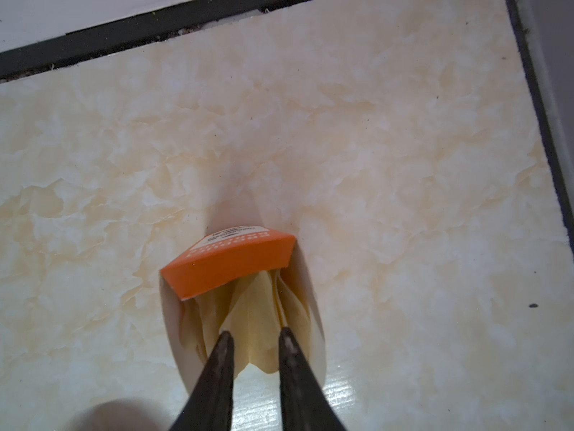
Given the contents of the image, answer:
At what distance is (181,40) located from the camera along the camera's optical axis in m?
0.192

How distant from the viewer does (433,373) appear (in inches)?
9.02

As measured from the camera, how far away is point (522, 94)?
0.237 m

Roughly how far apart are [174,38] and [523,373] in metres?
0.401

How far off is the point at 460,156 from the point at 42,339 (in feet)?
1.265

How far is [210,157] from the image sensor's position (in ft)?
0.649

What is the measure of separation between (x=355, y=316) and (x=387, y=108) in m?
0.169

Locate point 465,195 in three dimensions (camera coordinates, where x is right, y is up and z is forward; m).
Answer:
(0.150, 0.017, 0.230)

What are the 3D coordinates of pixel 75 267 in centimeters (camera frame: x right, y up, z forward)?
(-17.9, -4.1, 18.3)

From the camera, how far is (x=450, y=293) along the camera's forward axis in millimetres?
230

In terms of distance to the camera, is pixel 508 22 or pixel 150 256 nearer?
pixel 150 256

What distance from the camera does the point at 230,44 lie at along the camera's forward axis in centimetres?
19.9

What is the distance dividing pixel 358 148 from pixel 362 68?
0.066 metres

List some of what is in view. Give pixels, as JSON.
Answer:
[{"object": "orange coffee filter box", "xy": [229, 261]}]

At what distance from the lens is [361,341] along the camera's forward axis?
8.64 inches

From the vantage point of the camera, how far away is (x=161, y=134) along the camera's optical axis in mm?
191

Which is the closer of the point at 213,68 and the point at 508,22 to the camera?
the point at 213,68

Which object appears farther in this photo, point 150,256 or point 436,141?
point 436,141
